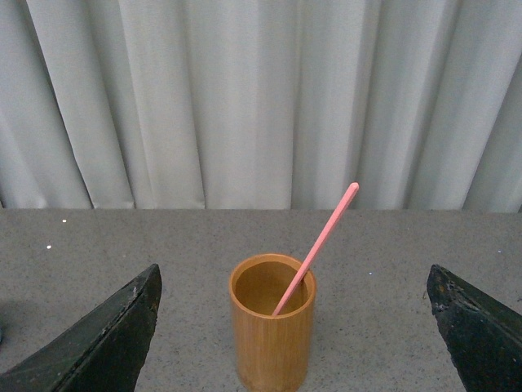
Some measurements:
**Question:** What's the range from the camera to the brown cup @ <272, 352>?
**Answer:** around 28.9 cm

